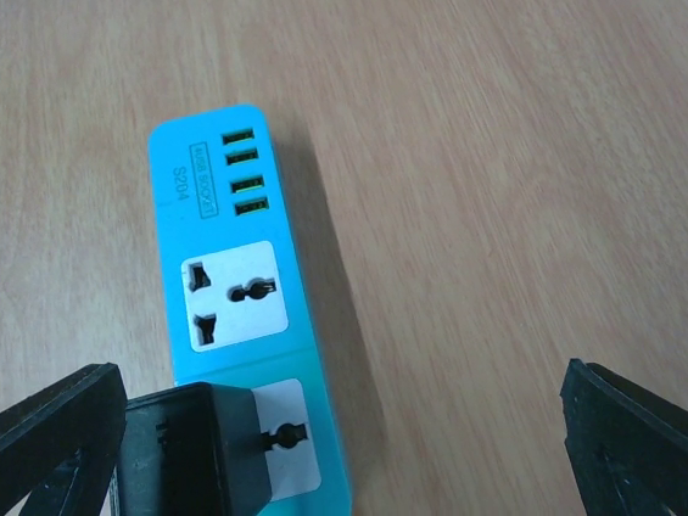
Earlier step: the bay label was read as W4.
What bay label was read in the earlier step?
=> W4
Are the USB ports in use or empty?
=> Empty
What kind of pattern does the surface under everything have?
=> Wood grain
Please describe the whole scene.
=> A blue power strip with USB ports and white socket panels lies on a wooden surface. A black plug or adapter sits over the lower socket panel. Dark gripper fingers reach in from the lower left and lower right.
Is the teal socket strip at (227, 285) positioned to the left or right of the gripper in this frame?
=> left
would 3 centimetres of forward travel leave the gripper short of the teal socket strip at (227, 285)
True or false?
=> true
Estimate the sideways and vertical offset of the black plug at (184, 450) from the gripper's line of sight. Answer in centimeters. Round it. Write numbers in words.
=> left three centimetres, then down two centimetres
